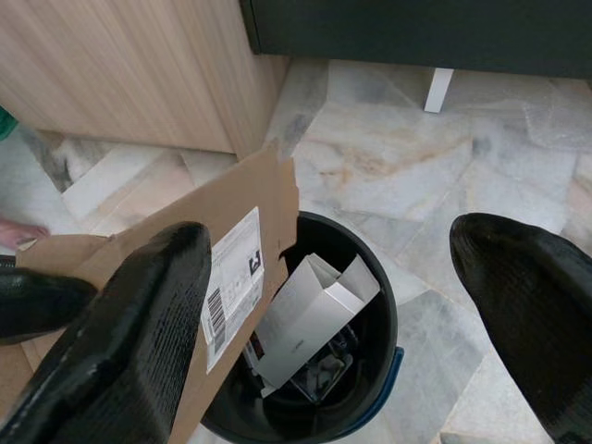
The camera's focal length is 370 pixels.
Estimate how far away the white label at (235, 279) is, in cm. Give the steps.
Actual span ≈ 11.2 cm
Edges: (224, 350), (246, 214)
Span in pixels = √((246 - 224)² + (350 - 214)²) = 138 px
Distance from the camera = focal length × actual span / span in pixels = 370 × 11.2 / 138 = 30.0 cm
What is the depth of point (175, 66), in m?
0.59
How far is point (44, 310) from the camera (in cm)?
13.5
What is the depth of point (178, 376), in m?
0.08
